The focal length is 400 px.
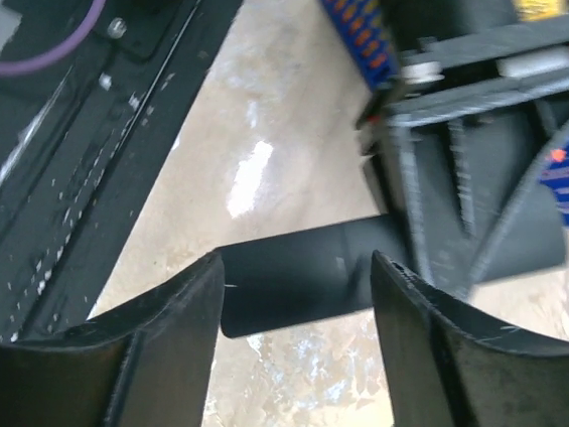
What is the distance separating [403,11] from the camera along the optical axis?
16.7cm

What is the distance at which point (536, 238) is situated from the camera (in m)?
0.158

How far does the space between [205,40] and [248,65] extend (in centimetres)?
4.8

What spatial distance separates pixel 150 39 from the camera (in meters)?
0.366

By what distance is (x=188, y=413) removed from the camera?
0.337 ft

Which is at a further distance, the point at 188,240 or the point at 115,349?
the point at 188,240

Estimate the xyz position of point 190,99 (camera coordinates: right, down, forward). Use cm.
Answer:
(-9.0, -11.0, 38.4)

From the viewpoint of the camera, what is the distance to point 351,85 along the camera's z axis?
45.9cm

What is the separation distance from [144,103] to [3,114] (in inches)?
4.21

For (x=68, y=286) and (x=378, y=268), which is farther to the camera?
(x=68, y=286)

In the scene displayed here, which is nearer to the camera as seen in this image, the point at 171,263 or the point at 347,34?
the point at 171,263

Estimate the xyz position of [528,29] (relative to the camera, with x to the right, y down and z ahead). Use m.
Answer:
(0.089, -0.067, 0.139)

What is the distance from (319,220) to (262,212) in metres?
0.063

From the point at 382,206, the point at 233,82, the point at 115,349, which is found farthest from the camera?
the point at 233,82

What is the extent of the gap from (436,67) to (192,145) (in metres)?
0.280

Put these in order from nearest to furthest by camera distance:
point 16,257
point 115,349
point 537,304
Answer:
point 115,349 → point 16,257 → point 537,304

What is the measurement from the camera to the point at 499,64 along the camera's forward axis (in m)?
0.144

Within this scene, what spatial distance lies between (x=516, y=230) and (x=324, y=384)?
0.286 meters

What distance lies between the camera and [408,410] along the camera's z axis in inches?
3.74

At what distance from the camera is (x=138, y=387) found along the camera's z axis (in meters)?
0.072

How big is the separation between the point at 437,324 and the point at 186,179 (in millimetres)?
319

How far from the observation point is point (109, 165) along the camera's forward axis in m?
0.346

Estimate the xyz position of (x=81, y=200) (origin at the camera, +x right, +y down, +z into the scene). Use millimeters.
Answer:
(-167, -10, 330)
